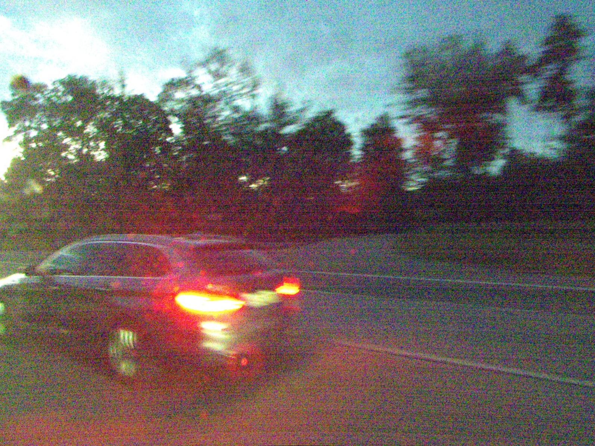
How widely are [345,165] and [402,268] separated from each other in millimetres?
49692

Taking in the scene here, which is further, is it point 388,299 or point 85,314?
point 388,299

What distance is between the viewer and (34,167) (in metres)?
74.6

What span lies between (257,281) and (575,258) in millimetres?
17369

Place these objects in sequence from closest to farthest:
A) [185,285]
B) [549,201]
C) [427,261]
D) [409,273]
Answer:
[185,285] → [409,273] → [427,261] → [549,201]

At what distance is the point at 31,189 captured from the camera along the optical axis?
243ft

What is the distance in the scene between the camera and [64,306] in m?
4.19

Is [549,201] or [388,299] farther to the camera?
[549,201]

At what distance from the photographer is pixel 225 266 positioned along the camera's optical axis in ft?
11.2

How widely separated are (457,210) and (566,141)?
15494mm

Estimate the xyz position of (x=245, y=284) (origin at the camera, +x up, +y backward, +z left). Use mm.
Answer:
(-527, -3224, 460)

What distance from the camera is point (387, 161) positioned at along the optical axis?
190 ft

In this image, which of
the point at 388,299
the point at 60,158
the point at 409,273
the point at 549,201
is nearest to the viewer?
the point at 388,299

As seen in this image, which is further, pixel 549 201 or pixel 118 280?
pixel 549 201

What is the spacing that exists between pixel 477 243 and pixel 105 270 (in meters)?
20.8

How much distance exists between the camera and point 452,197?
170 feet

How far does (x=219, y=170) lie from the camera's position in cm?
4434

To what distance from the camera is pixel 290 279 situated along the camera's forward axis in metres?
2.94

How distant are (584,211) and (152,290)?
161ft

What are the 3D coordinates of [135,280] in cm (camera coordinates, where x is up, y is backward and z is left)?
(-58, -382, 169)

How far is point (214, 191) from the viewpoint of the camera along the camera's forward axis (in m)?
47.2

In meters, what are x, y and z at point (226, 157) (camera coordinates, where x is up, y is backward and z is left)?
(7.69, -44.76, 8.63)

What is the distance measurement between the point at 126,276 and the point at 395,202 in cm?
4964
